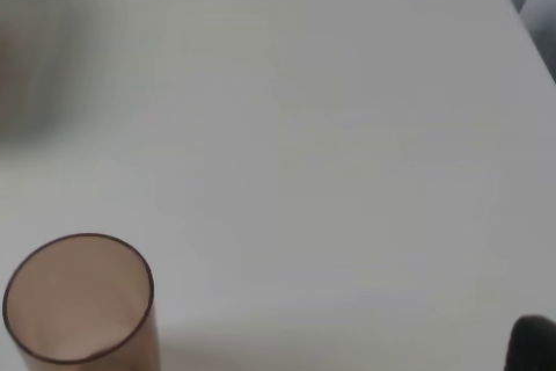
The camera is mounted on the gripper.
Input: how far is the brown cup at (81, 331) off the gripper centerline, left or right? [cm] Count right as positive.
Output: -7.3
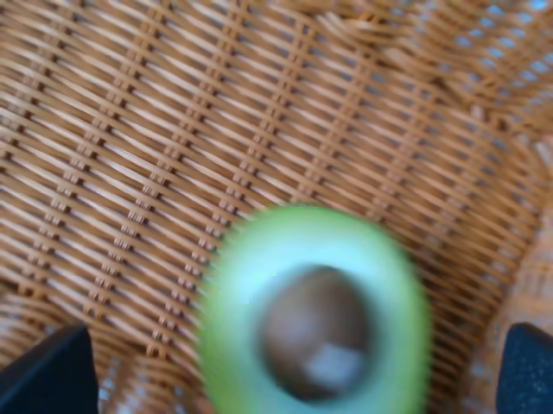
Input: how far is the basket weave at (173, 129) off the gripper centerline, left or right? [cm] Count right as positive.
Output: -4.3
